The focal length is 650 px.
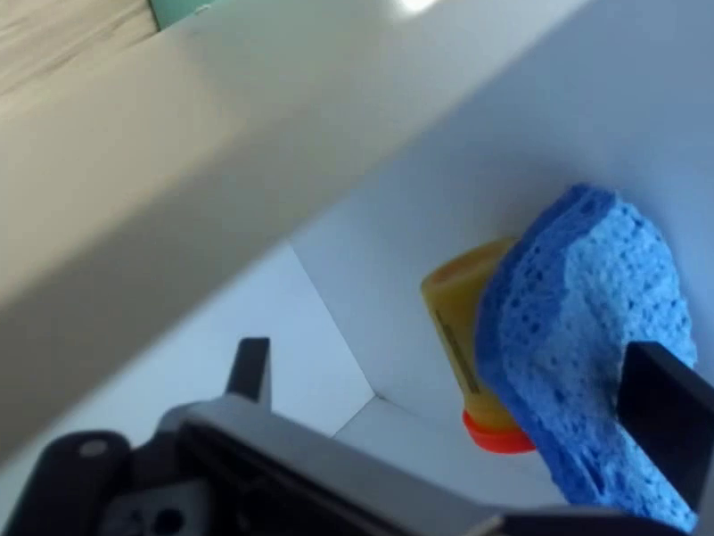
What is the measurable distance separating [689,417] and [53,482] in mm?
117

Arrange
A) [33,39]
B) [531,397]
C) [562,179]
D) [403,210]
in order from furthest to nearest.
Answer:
[33,39], [403,210], [562,179], [531,397]

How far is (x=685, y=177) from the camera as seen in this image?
16.0 cm

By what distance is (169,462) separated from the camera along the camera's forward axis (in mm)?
111

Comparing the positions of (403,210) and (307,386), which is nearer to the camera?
(403,210)

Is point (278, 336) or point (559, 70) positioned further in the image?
point (278, 336)

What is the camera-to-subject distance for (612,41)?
15.2cm

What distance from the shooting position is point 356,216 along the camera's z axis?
294 millimetres

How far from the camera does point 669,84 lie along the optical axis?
0.149 m

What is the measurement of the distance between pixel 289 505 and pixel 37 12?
160.5cm

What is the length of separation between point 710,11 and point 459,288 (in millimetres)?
97

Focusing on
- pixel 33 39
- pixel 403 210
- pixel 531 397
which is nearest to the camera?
pixel 531 397

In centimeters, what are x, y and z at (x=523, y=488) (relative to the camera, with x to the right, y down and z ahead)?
(7.9, 10.5, 31.5)

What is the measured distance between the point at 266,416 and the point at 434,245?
158 millimetres

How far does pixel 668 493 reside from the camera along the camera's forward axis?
162 mm

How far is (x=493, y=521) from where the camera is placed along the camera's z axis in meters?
0.085

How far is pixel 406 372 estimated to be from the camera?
0.359 m

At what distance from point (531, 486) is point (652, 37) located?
230mm

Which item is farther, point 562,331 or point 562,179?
point 562,179

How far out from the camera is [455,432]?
0.362 metres

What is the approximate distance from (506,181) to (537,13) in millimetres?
143

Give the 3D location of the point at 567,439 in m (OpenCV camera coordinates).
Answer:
(0.049, 0.040, 0.155)

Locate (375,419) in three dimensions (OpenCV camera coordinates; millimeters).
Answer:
(11, 93, 403)
